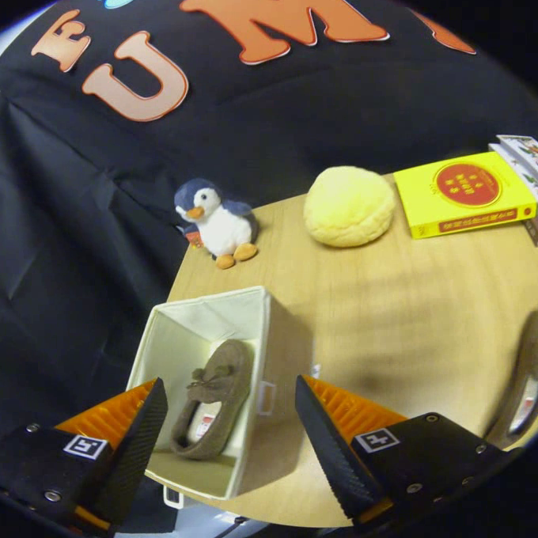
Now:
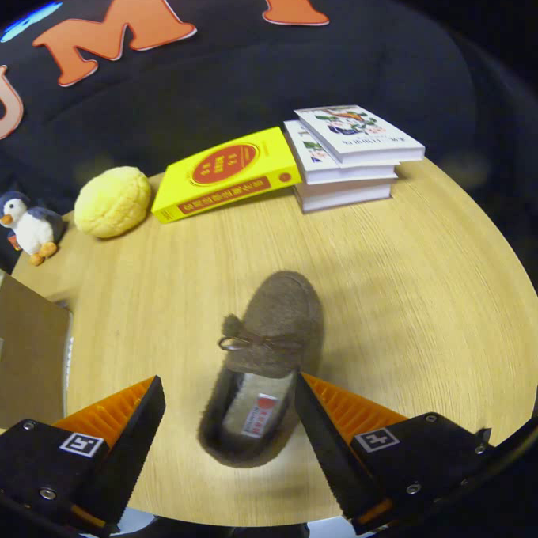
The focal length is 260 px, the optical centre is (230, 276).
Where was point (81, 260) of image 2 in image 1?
[305, 269]
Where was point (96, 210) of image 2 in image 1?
[351, 216]
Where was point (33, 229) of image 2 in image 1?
[230, 227]
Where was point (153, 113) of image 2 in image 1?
[361, 111]
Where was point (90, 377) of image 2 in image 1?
hidden
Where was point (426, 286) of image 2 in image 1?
out of view
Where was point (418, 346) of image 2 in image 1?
out of view
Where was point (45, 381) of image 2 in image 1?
[297, 422]
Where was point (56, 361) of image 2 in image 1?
hidden
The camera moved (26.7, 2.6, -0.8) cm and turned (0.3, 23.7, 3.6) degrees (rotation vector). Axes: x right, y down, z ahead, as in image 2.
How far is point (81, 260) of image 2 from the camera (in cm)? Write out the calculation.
Match in image 1: (305, 269)
Lens distortion: too large to triangulate
Depth ~ 49.3 cm
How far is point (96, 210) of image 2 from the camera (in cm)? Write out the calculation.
Match in image 1: (351, 216)
Lens distortion: too large to triangulate
Depth ~ 42.0 cm
